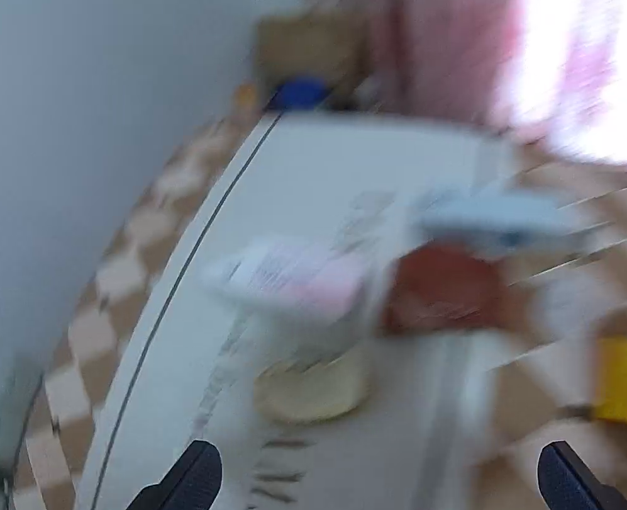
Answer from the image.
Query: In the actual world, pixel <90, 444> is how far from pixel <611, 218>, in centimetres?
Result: My estimate is 44.4 centimetres.
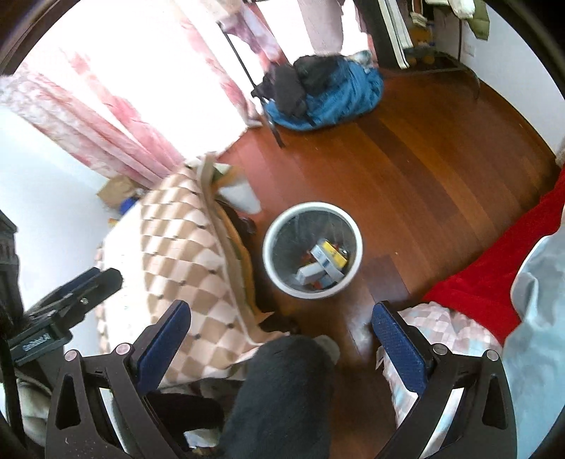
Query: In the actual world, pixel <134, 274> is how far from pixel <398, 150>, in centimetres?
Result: My estimate is 108.1 centimetres.
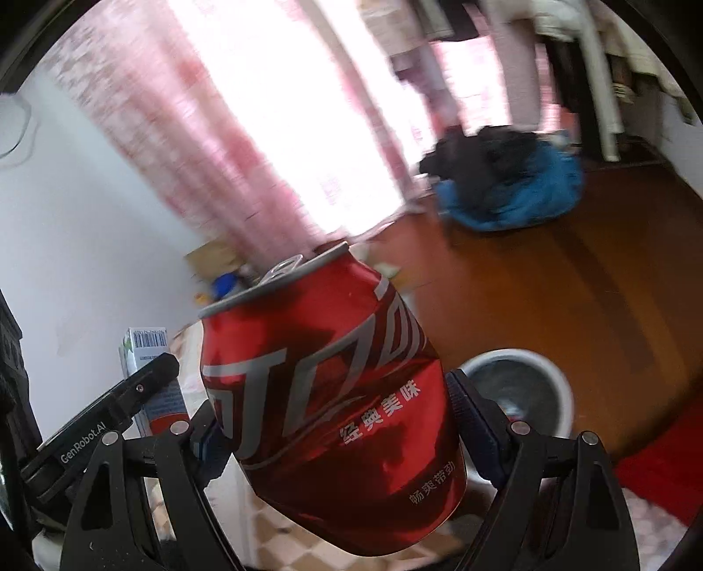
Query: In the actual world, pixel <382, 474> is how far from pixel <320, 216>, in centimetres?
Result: My estimate is 116.1 centimetres.
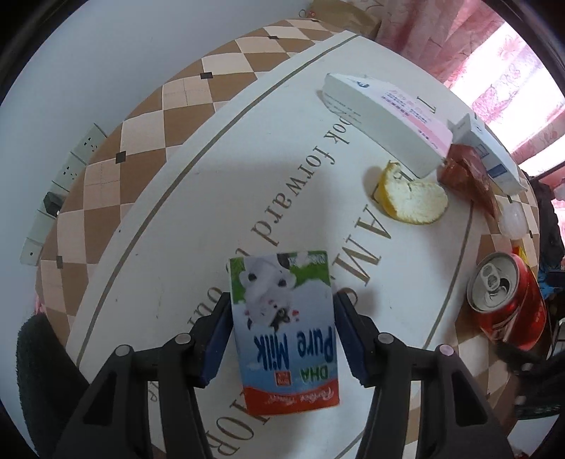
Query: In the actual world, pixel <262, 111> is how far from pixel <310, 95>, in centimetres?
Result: My estimate is 4.9 centimetres.
